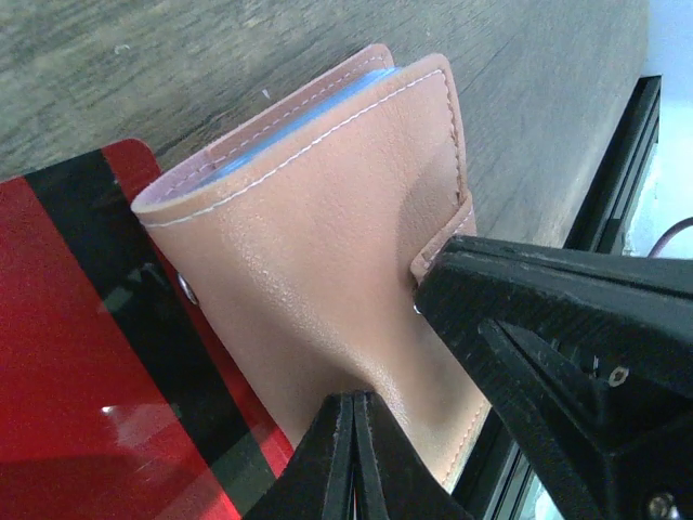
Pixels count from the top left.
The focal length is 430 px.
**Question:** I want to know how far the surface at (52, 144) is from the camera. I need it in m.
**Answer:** 0.06 m

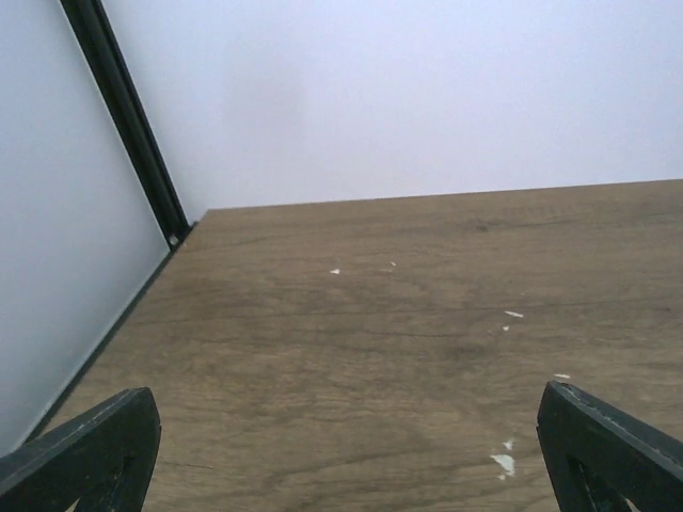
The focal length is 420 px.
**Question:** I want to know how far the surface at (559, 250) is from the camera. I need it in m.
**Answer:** 0.44 m

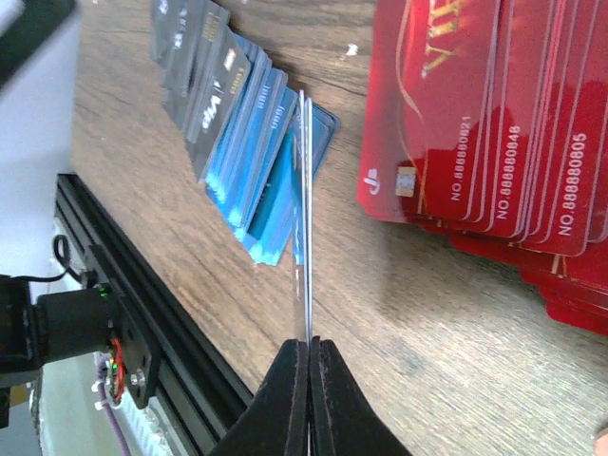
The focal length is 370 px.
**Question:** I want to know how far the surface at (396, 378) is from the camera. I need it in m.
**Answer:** 0.15 m

